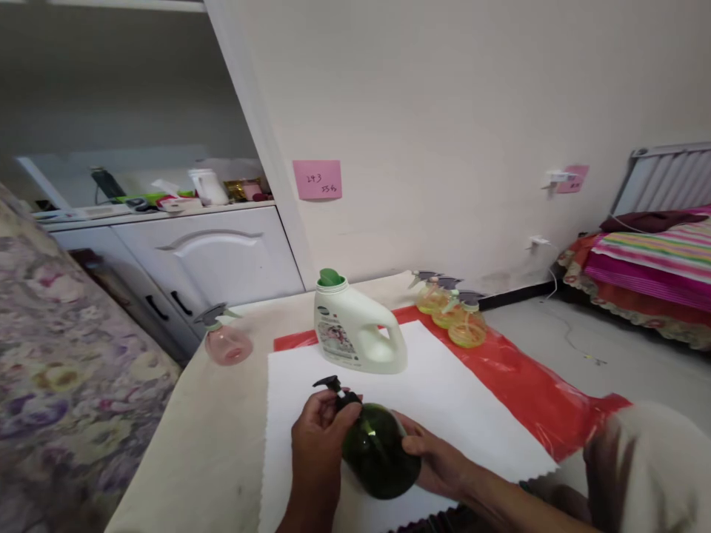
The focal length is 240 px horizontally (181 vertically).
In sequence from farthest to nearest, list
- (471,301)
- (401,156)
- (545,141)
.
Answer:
(545,141) > (401,156) > (471,301)

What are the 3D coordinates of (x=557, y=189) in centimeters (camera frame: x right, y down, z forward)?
(86.2, -43.6, 100.0)

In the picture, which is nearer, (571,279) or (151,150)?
(151,150)

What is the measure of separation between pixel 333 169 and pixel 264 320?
0.63 metres

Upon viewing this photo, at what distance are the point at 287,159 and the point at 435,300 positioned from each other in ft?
2.16

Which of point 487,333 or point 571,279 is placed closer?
point 487,333

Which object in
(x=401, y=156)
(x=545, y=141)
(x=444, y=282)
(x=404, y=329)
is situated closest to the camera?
(x=444, y=282)

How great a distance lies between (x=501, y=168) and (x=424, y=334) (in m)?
0.87

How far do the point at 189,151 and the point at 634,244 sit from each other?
172.9cm

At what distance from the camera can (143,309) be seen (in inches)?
31.27

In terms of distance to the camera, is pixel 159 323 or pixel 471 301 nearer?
pixel 471 301

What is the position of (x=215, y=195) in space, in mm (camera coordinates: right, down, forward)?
(-424, -285, 736)

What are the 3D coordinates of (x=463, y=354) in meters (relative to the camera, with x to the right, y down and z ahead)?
(0.236, 0.254, 0.523)

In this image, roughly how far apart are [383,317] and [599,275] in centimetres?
119.6

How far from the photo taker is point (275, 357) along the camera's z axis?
0.57 m

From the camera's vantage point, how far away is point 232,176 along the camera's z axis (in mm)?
853

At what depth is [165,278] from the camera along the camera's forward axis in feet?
2.49

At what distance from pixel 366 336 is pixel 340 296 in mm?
135

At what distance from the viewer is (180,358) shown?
38.46 inches

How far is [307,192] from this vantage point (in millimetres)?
724

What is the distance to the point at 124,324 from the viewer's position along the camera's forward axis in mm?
471

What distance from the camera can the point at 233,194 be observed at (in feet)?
2.82

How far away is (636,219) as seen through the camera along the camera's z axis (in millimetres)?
887
